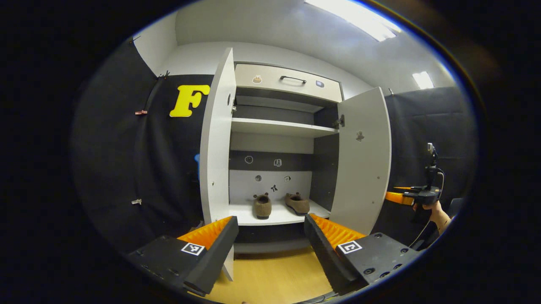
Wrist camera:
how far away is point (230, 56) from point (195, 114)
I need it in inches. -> roughly 29.6 in
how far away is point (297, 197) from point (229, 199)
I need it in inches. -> roughly 14.7 in
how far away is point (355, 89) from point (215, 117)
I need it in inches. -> roughly 89.4 in
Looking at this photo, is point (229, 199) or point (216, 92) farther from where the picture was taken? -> I'd go with point (229, 199).
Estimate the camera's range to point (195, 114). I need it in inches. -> It's about 32.9 in away.
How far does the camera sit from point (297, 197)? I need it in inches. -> That's 26.2 in.
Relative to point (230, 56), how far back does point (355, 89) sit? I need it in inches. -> Just about 53.7 in.
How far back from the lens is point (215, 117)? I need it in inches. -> Close to 9.4 in.
